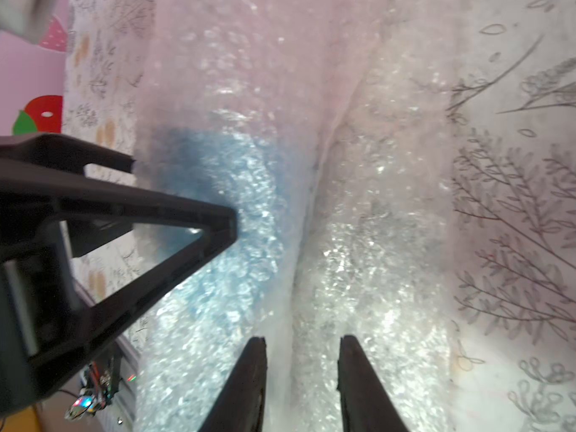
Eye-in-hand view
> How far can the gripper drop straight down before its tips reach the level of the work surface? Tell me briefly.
I'd estimate 72 millimetres.
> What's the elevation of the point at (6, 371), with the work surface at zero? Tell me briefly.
It's 136 millimetres up.
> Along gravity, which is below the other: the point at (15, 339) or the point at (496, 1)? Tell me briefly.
It's the point at (496, 1).
